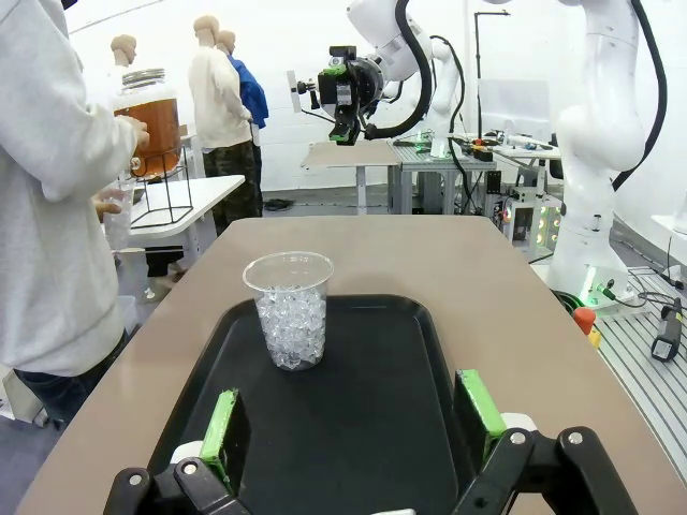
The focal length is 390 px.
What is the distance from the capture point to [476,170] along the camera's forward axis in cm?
229.0

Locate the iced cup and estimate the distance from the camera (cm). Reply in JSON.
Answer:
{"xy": [287, 321], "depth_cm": 37.7}

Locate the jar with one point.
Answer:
(150, 119)

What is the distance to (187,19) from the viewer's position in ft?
10.388

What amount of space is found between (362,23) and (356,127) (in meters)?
0.225

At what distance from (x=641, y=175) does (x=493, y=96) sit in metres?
1.634

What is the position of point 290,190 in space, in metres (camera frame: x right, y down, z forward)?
(-0.681, -0.971, 4.179)

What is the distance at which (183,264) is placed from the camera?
2.489 meters

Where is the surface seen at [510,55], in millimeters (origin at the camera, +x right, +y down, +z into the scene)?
(1682, -2366, 3409)

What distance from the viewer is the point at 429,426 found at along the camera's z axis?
0.333 meters

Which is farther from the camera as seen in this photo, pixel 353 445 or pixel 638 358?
pixel 638 358

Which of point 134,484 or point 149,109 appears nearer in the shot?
point 134,484

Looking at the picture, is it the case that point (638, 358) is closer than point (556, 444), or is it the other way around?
point (556, 444)

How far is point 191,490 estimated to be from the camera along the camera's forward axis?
77 mm

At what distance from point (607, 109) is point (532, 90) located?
1.738 metres

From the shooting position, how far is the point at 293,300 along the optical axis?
1.210 ft

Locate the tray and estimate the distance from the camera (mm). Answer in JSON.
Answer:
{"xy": [365, 420], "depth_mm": 343}

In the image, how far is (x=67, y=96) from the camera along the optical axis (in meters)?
0.323

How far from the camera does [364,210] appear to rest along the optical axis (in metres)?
2.555

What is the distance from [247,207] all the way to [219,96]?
784mm
